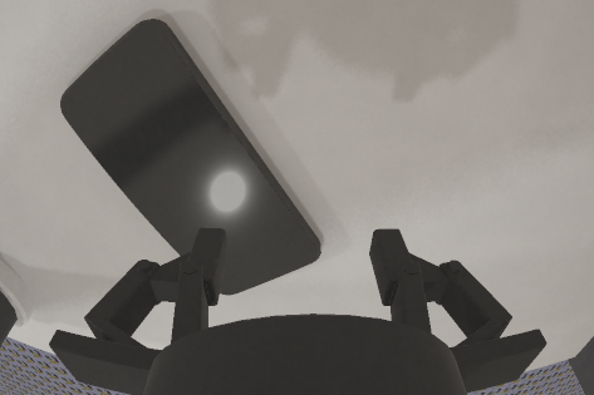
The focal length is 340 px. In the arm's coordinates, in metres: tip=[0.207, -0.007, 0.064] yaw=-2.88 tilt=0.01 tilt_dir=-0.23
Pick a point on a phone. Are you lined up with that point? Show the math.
Phone: at (185, 157)
Where the gripper would land: (297, 164)
Offset right in the image ≈ -0.055 m
Offset up in the image ≈ 0.006 m
Image right, in the arm's axes = (cos(yaw), sin(yaw)) = (cos(-2.88), sin(-2.88)) = (-0.966, -0.259)
Image up, in the arm's axes = (-sin(yaw), cos(yaw)) = (0.259, -0.966)
Move = offset right × image right + offset up × image up = -0.055 × (-0.966, -0.259) + 0.006 × (0.259, -0.966) = (0.055, 0.008) m
Target = tip + move = (0.207, -0.007) + (0.055, 0.008) = (0.262, 0.001) m
Length of the move = √(0.055² + 0.008²) = 0.056 m
Lined up (within 0.02 m)? 0.056 ≥ 0.02, so no
